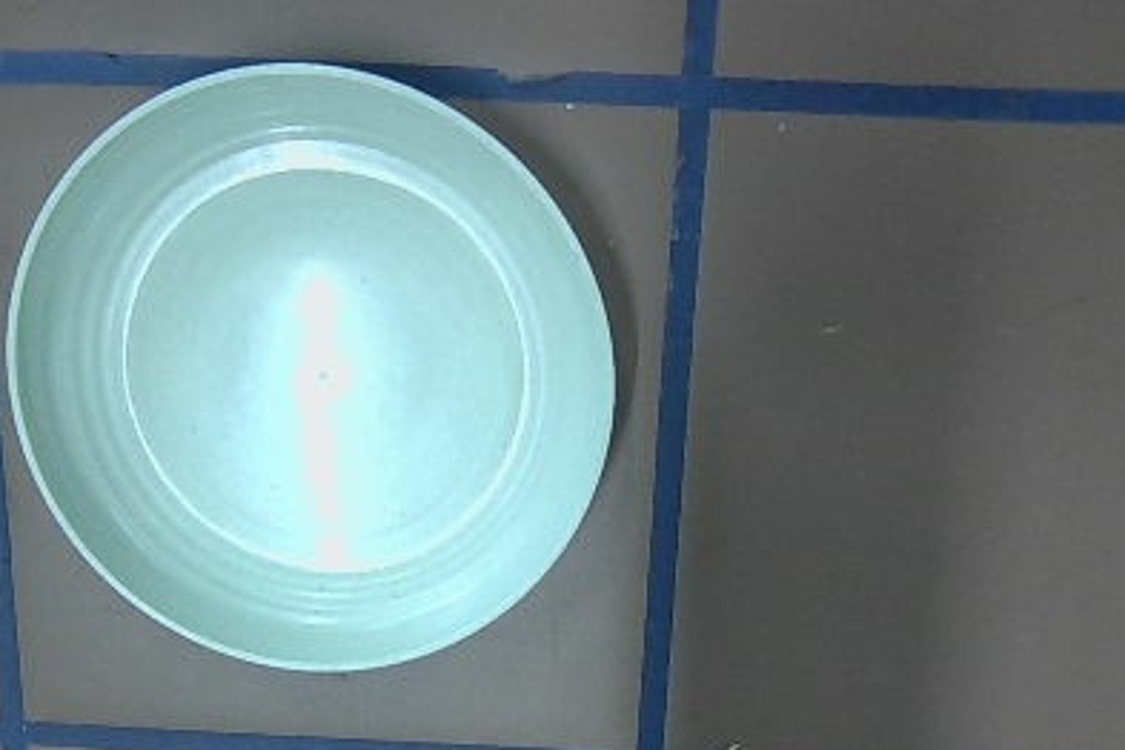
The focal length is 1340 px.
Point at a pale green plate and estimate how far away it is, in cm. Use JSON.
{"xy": [310, 350], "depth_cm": 44.8}
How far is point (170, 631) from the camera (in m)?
0.486
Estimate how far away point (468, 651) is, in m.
0.485
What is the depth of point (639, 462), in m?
0.462
